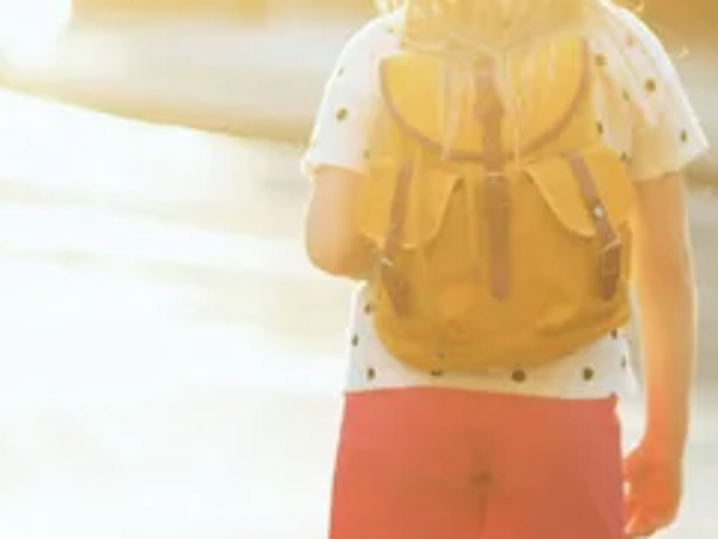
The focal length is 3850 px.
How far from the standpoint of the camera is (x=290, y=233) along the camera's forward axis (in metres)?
20.6

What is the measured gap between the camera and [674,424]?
456 cm

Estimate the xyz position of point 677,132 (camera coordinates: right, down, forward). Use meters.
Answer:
(0.37, -0.16, 4.46)

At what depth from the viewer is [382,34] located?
14.4 feet

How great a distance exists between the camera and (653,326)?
4545 millimetres

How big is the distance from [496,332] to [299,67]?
3771 cm

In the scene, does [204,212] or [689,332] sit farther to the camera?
[204,212]

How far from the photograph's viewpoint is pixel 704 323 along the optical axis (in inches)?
597

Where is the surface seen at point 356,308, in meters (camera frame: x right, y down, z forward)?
(0.00, 0.05, 4.55)

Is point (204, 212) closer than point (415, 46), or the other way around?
point (415, 46)

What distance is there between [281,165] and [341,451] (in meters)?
23.2

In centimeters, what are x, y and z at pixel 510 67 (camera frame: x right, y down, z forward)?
(17, -23, 434)

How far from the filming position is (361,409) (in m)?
4.48

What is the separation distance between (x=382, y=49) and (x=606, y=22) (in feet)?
0.88

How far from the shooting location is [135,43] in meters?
50.0

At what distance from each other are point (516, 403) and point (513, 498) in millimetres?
110

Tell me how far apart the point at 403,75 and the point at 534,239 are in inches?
9.4

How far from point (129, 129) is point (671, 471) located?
28.3 m

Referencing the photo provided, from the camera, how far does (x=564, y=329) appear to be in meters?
4.32

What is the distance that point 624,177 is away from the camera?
4.37 metres
